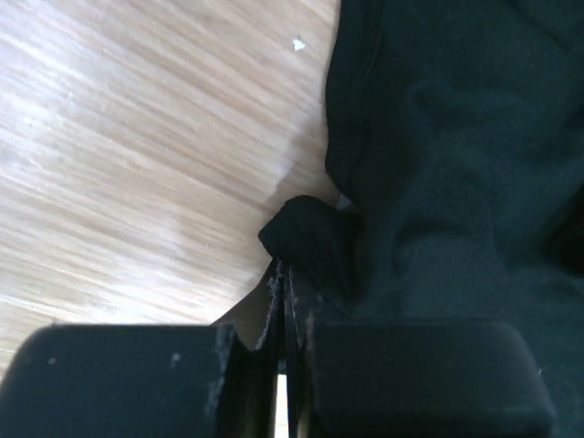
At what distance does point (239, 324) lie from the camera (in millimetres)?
79

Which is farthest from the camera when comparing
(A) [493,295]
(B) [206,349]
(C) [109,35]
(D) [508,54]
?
(A) [493,295]

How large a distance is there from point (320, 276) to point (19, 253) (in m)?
0.11

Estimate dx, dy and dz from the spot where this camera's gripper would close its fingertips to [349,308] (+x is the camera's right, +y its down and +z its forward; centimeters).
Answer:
(2.7, 1.9, 0.2)

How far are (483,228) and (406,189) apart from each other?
4.6 cm

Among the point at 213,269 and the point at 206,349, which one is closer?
the point at 206,349

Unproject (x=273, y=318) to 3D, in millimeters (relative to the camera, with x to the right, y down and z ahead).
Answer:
(-5, 23, 84)

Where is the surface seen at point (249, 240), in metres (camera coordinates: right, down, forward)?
(-0.017, 0.008, 0.144)

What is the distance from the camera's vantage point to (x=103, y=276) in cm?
13.9

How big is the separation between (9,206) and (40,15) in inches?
2.44

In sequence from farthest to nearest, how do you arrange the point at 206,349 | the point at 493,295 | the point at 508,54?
the point at 493,295 > the point at 508,54 > the point at 206,349

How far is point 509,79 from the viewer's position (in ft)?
0.43

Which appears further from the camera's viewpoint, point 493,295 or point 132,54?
point 493,295

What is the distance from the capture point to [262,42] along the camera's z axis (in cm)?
11.2

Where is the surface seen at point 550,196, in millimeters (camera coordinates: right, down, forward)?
(110, -10, 151)

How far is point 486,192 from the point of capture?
14.6cm

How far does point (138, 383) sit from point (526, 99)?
15.7 cm

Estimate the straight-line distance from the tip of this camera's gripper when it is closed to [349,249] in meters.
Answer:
0.03

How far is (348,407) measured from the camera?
1.17 inches

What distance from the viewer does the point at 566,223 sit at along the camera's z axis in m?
0.16

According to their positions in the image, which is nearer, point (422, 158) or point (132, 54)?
point (132, 54)

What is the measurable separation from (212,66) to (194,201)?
47 mm

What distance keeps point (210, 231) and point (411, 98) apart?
0.287 ft

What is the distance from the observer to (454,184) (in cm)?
14.2

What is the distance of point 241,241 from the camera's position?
0.14 metres

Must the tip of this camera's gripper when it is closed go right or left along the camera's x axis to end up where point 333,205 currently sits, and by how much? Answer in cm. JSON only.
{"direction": "right", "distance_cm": 2.0}

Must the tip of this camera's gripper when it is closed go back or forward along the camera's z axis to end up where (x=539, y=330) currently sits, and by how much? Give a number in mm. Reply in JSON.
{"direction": "forward", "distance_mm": 41}
